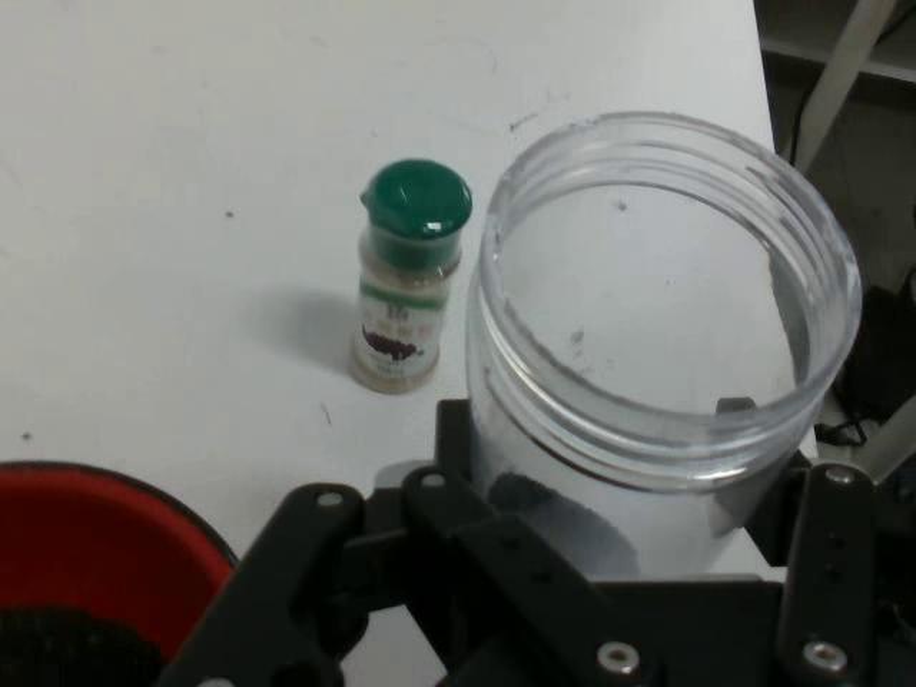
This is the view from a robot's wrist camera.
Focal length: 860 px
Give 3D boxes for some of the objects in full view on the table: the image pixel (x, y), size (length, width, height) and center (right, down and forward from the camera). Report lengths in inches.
- green-capped spice bottle: [410, 248]; [1.4, 1.3, 4.0]; [-0.8, -0.8, 13.1] in

